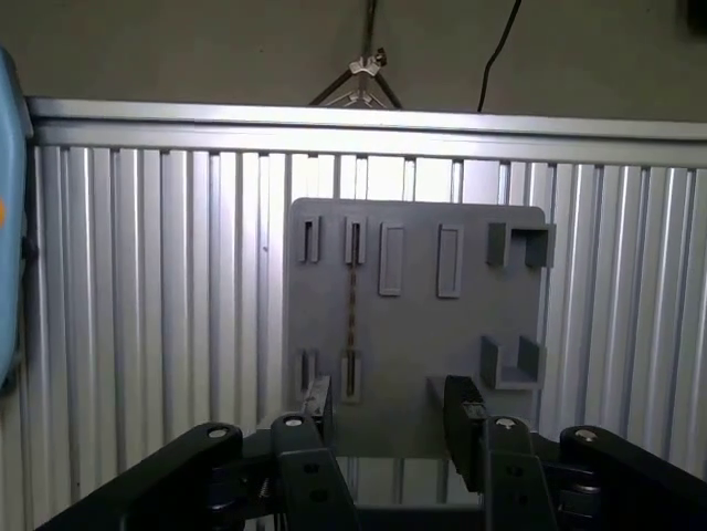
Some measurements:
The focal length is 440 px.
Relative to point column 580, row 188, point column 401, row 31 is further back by 28.7 inches.
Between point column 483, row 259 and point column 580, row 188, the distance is 4.0 inches.
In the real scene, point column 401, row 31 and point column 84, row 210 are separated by 38.7 inches, point to point.
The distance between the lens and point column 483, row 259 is 14.0 inches.
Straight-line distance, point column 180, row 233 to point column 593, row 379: 14.6 inches.
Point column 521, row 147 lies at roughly 14.1 inches from the camera.
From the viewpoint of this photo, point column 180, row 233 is 13.9 inches away.
